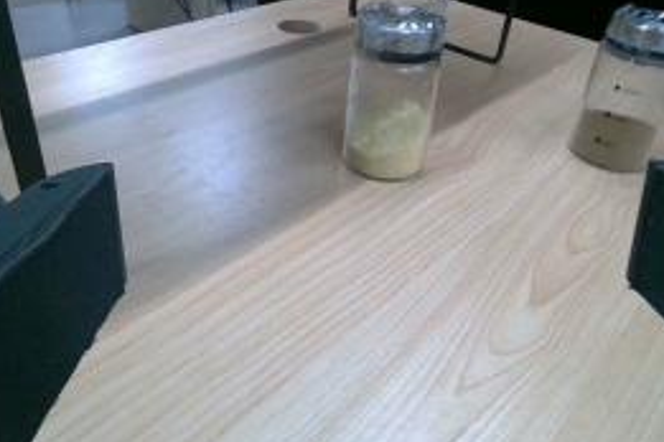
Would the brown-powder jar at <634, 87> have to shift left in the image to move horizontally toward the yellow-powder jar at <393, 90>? yes
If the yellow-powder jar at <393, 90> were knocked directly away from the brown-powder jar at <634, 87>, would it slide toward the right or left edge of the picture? left
